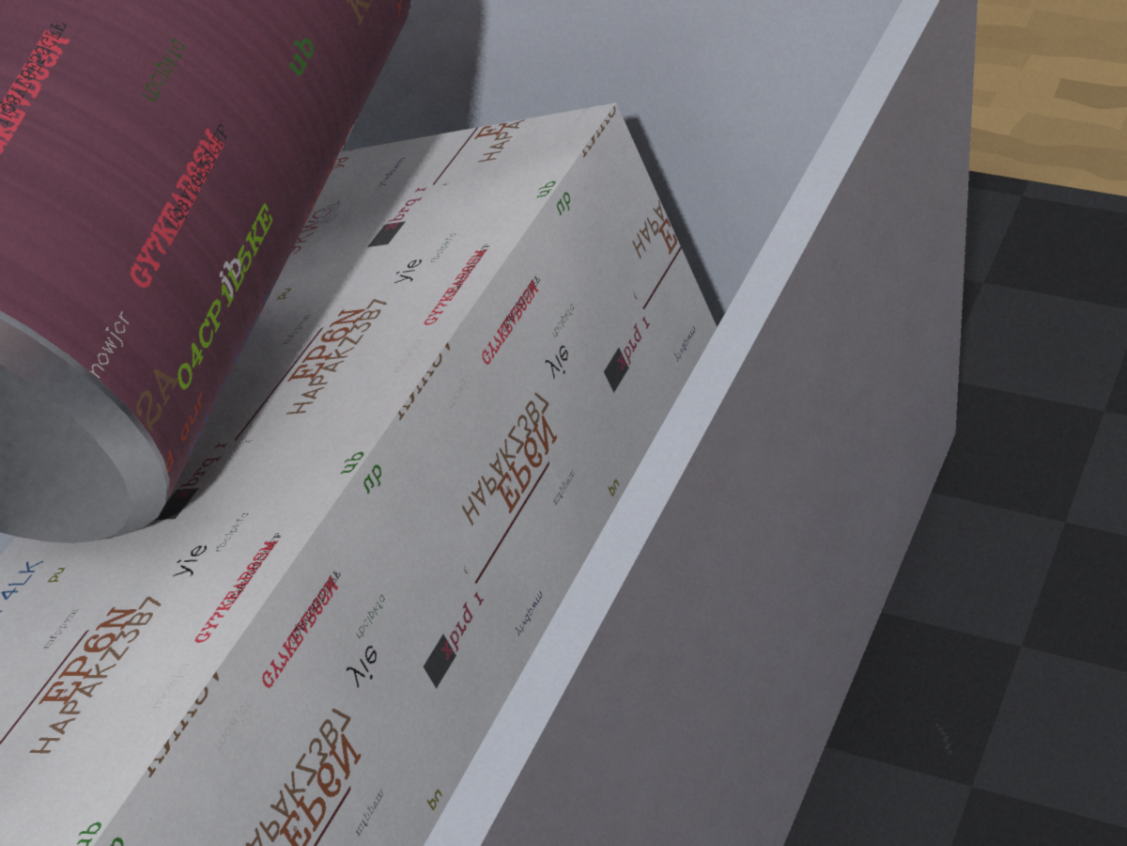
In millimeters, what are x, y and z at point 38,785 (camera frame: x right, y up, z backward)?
(-72, -49, -285)

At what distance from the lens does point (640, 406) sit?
15.27 inches

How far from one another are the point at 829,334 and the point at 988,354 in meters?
0.149

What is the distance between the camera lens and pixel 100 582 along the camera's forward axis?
1.059ft

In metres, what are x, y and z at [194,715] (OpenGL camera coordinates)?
(-0.050, -0.040, -0.285)

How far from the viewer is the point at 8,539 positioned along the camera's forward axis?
1.447 ft

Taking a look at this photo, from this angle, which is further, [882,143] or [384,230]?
[384,230]

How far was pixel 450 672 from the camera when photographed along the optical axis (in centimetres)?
33.4

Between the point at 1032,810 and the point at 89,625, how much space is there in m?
0.168

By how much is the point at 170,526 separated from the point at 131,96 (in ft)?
0.226

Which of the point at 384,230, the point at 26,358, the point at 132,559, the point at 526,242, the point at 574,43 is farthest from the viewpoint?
the point at 574,43

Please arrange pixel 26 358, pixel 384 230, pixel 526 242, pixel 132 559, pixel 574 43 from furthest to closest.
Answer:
1. pixel 574 43
2. pixel 384 230
3. pixel 526 242
4. pixel 132 559
5. pixel 26 358

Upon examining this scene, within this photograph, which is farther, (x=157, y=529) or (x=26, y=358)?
(x=157, y=529)

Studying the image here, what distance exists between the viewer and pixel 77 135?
11.60 inches

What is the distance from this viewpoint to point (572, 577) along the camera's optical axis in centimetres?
36.5

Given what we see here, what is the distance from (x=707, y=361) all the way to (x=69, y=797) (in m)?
0.104

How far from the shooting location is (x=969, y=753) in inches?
14.98

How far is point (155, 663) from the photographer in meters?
0.297

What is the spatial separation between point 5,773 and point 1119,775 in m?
0.196

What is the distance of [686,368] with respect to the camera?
0.403m

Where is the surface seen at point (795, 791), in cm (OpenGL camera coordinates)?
(4.1, -6.5, -36.8)

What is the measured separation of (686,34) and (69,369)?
0.159m
